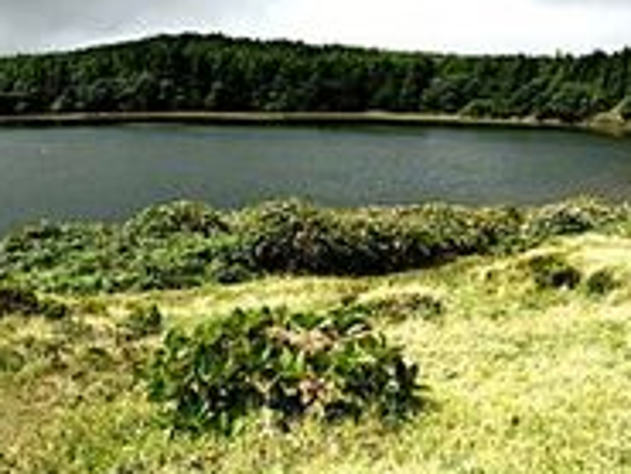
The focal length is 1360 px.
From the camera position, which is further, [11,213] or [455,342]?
[11,213]

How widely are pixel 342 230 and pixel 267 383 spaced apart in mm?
23800

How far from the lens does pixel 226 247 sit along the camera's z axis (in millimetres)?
42323

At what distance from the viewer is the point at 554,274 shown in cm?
2938

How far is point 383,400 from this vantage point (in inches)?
689

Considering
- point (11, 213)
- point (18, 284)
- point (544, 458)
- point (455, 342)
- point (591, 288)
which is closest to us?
point (544, 458)

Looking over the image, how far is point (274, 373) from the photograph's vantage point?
17.5 meters

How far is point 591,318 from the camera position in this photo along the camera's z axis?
23.8 m

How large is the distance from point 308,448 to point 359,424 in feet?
2.93

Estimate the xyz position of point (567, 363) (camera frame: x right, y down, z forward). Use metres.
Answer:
(3.65, 1.81, 20.05)

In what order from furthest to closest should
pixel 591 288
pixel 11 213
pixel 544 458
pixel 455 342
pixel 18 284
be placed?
pixel 11 213, pixel 18 284, pixel 591 288, pixel 455 342, pixel 544 458

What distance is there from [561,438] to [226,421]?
4.16 m

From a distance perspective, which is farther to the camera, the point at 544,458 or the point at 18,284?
the point at 18,284

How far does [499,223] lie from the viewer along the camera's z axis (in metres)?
48.9

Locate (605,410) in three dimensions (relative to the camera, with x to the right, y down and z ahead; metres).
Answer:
(3.52, 2.10, 16.87)

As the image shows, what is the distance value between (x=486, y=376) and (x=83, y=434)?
5834 mm

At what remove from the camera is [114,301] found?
32180 mm

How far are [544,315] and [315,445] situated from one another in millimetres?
9640

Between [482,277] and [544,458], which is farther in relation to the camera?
[482,277]

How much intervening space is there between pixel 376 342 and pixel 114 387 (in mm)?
4143

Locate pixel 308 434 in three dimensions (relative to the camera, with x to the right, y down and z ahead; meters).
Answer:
(-0.10, 2.37, 16.61)

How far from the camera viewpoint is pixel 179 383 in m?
18.3

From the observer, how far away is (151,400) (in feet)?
61.2
